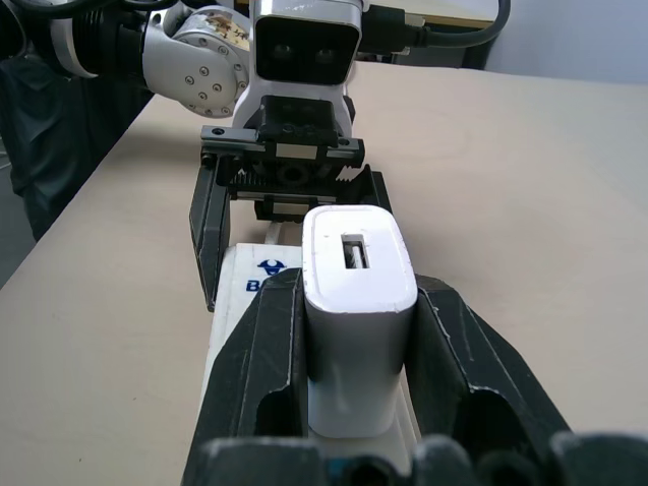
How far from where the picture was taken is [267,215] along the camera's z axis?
201mm

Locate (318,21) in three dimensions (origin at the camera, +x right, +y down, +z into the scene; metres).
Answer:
(-0.002, -0.082, 0.147)

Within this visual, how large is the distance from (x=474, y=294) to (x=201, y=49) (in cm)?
21.4

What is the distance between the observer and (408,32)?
0.173 m

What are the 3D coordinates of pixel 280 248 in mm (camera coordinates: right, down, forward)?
(-15, 2, 140)

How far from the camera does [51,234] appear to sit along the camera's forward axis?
0.219 meters

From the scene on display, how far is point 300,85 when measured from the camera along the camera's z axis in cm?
17.7

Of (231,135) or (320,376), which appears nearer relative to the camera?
(320,376)

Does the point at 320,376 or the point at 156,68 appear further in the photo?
the point at 156,68

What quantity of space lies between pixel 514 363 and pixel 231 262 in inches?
3.81

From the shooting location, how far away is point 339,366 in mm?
83

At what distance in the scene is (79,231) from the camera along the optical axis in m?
0.222

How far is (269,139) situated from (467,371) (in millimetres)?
131

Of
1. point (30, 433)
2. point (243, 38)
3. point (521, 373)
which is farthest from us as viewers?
point (243, 38)

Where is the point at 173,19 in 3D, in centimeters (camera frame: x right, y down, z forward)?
(-9.4, -13.9, 24.5)

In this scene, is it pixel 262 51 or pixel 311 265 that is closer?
pixel 311 265

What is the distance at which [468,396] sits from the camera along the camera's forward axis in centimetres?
6.1

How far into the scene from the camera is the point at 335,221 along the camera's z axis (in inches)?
3.86

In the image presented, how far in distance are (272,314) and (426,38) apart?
155 mm

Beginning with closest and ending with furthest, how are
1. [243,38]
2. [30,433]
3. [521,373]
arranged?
[521,373]
[30,433]
[243,38]

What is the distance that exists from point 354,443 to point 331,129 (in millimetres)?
124

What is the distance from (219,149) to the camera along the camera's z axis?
6.67 inches

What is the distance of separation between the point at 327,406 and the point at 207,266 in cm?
7.9
